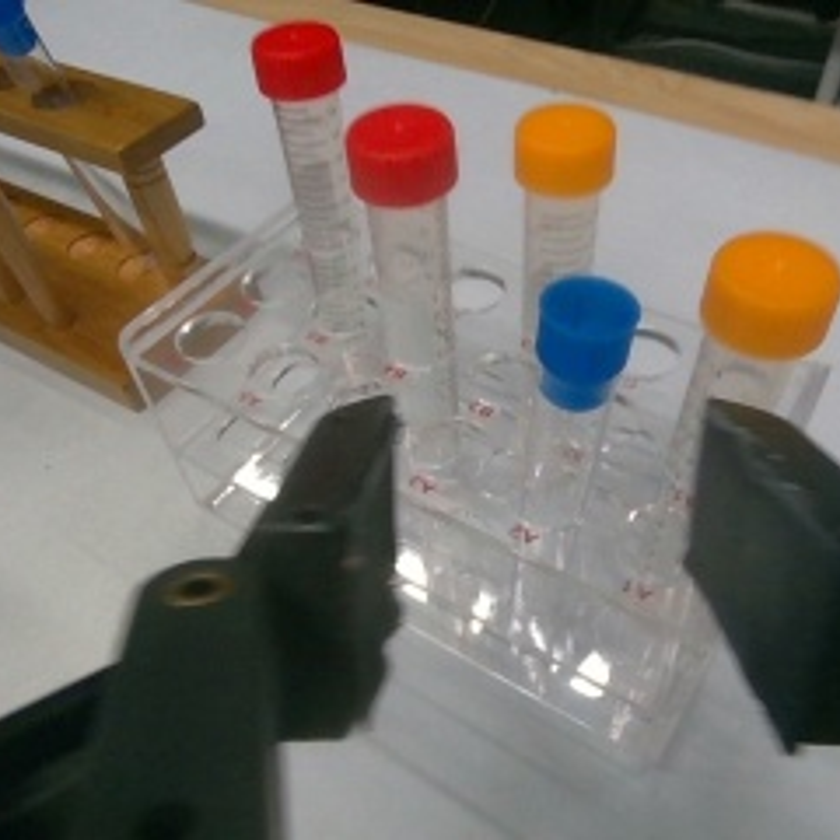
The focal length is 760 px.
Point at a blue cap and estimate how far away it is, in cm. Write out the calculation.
Location: (589, 306)
Edges: (580, 411), (592, 279)
Size in pixels = √((592 − 580)² + (411 − 279)²) = 133 px
True size ≈ 2.2 cm
Distance = focal length × true size / size in pixels = 760 × 2.2 / 133 = 12.6 cm
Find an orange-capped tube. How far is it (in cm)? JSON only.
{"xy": [568, 131], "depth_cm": 15.2}
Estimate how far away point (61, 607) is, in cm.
22.0
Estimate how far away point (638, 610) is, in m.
0.138
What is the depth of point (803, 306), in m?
0.117
